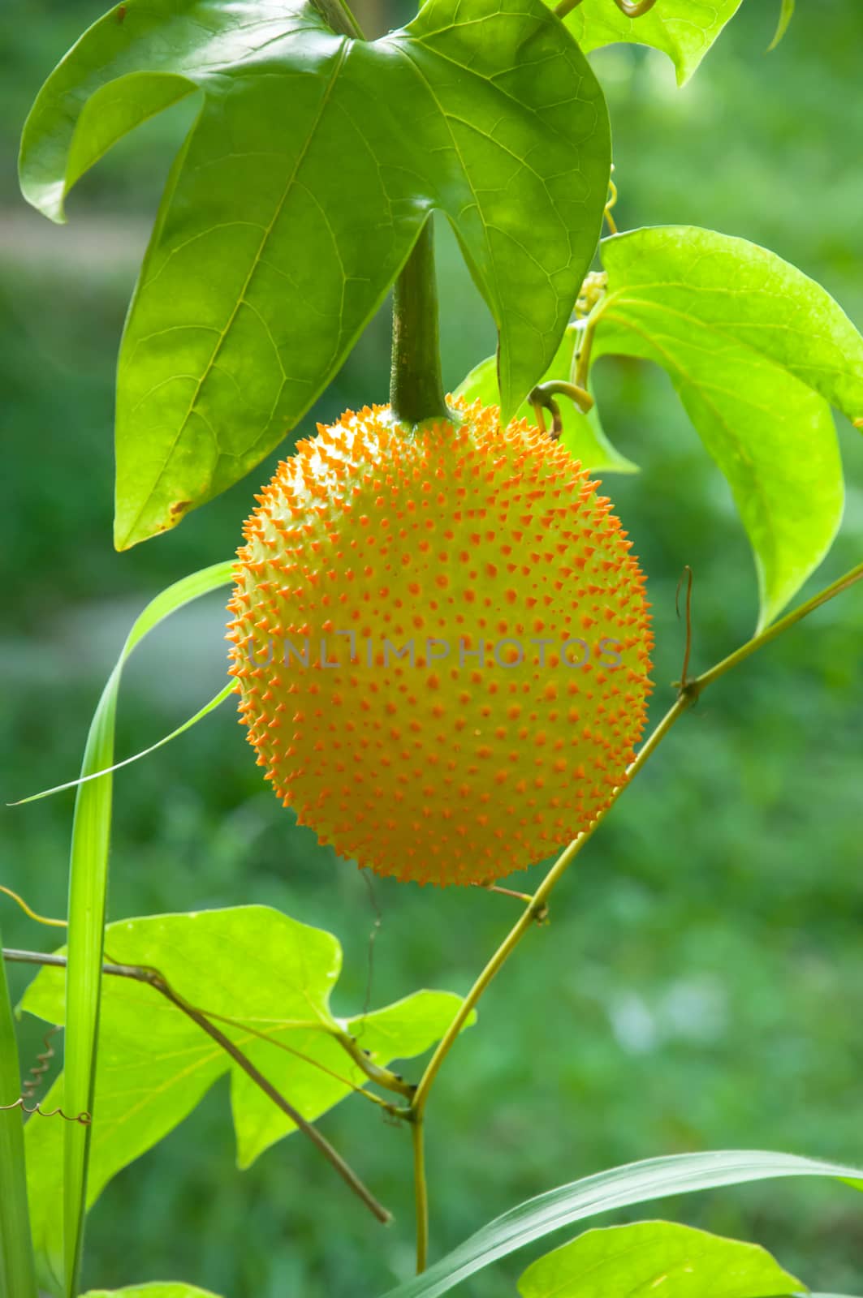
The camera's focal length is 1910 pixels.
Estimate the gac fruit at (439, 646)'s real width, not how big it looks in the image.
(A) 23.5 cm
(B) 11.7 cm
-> (B) 11.7 cm
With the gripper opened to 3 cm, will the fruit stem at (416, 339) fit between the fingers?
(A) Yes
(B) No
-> (A) Yes
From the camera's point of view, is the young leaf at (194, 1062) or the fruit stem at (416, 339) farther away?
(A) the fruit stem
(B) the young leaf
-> (B) the young leaf
